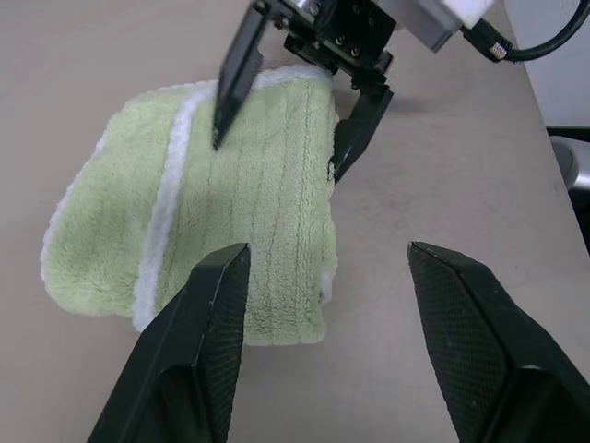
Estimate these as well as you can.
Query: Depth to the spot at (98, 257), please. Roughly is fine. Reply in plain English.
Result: In this image, the depth of the spot at (98, 257) is roughly 17 centimetres.
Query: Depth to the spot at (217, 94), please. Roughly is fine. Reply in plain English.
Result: In this image, the depth of the spot at (217, 94) is roughly 18 centimetres.
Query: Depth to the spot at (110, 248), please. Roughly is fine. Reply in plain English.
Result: In this image, the depth of the spot at (110, 248) is roughly 17 centimetres.
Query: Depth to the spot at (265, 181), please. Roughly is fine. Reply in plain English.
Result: In this image, the depth of the spot at (265, 181) is roughly 17 centimetres.
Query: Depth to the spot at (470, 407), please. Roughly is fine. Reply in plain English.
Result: In this image, the depth of the spot at (470, 407) is roughly 7 centimetres.
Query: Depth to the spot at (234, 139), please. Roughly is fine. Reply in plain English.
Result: In this image, the depth of the spot at (234, 139) is roughly 19 centimetres.
